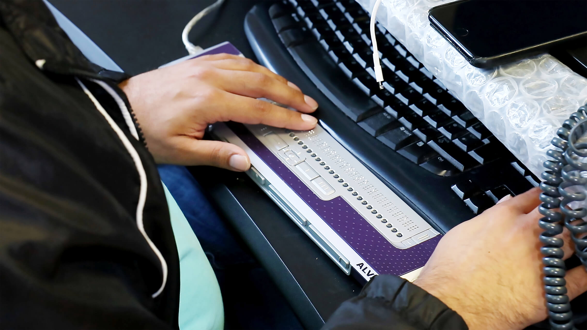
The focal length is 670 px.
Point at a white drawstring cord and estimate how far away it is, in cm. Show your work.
Pixel: (142, 181)
Opposite edges: (79, 79), (166, 281)
Size in the image = √((166 - 79)² + (281 - 79)²) = 220 px
Actual size ≈ 17.9 cm
Distance = focal length · actual size / size in the image = 670 · 17.9 / 220 = 54.5 cm
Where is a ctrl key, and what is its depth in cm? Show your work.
Pixel: (439, 166)
Opposite edges: (422, 163), (459, 172)
Size in the image = √((459 - 422)² + (172 - 163)²) = 38 px
Actual size ≈ 3.5 cm
Distance = focal length · actual size / size in the image = 670 · 3.5 / 38 = 61.7 cm
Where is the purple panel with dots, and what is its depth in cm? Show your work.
Pixel: (345, 218)
Opposite edges: (229, 125), (418, 268)
Size in the image = √((418 - 229)² + (268 - 125)²) = 237 px
Actual size ≈ 20.6 cm
Distance = focal length · actual size / size in the image = 670 · 20.6 / 237 = 58.2 cm
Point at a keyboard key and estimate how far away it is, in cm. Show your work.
Pixel: (452, 153)
Opposite edges: (432, 140), (472, 166)
Size in the image = √((472 - 432)² + (166 - 140)²) = 48 px
Actual size ≈ 4.5 cm
Distance = focal length · actual size / size in the image = 670 · 4.5 / 48 = 62.8 cm
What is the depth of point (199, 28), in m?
0.81
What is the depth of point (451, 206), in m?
0.60
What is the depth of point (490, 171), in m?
0.61
